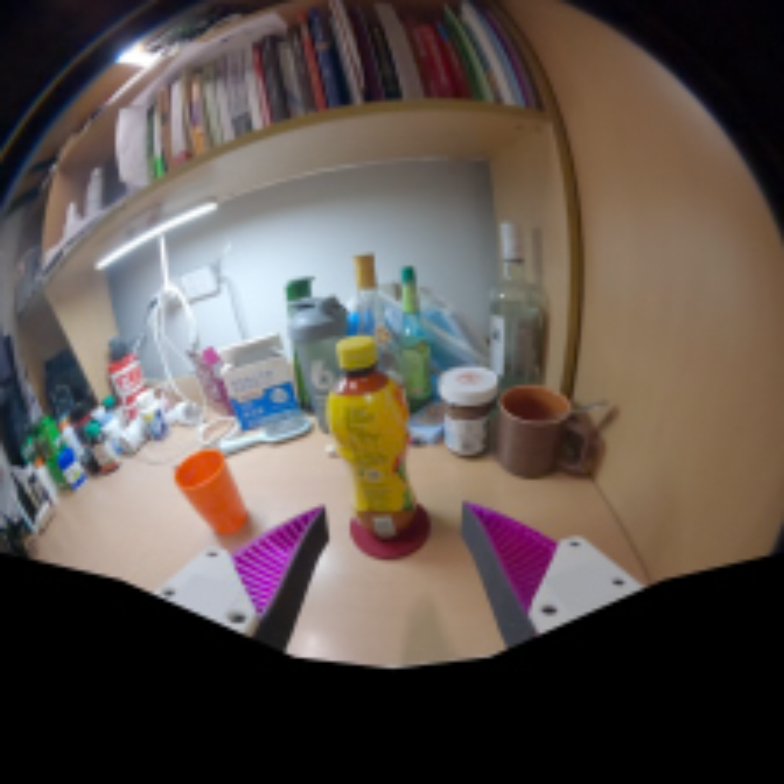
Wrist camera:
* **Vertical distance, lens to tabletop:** 29 centimeters
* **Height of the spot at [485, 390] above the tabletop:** 11 centimeters
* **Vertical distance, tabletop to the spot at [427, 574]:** 0 centimeters
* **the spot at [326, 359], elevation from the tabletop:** 14 centimeters
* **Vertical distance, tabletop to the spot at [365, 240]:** 31 centimeters
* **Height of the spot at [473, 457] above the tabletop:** 0 centimeters
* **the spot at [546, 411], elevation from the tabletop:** 6 centimeters
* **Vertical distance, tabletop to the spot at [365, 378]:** 20 centimeters
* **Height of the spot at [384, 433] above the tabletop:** 16 centimeters
